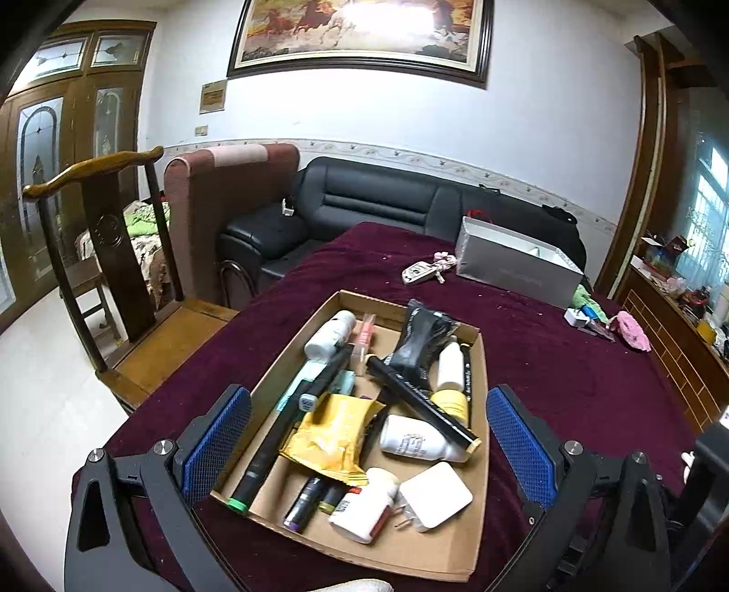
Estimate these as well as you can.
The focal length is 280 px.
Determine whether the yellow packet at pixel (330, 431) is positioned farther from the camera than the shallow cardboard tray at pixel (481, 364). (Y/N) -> N
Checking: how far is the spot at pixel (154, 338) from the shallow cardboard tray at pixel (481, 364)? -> roughly 79.7 cm
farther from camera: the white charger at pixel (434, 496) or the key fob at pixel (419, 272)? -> the key fob
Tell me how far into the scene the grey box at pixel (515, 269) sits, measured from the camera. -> roughly 51.7 cm
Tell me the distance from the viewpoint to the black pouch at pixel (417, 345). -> roughly 28.9 cm
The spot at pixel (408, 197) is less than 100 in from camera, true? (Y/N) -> Y
